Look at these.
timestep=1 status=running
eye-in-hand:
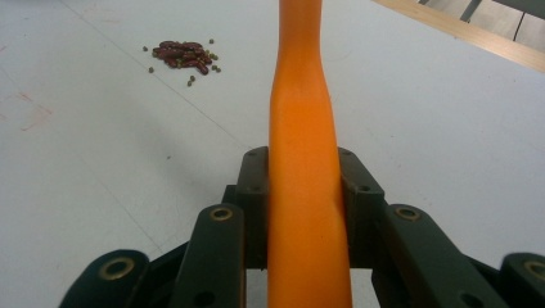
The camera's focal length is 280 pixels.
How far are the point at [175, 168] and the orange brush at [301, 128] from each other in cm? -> They're about 13.6 centimetres apart.
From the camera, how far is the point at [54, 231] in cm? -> Its depth is about 17.1 centimetres.
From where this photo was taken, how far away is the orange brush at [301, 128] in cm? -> Estimated at 9.6 centimetres.
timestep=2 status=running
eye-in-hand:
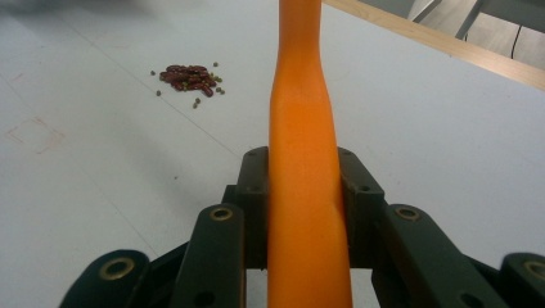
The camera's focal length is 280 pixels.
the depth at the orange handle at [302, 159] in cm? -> Roughly 9.0 centimetres.
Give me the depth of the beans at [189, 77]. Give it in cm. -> It's roughly 28.9 centimetres from the lens.
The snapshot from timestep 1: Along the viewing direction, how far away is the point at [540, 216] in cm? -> That's 19.9 centimetres.
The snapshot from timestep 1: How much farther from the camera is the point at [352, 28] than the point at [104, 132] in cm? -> 11.4 centimetres.
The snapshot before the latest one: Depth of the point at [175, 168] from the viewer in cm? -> About 20.4 centimetres from the camera.
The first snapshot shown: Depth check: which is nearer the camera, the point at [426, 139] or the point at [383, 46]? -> The point at [426, 139] is closer to the camera.
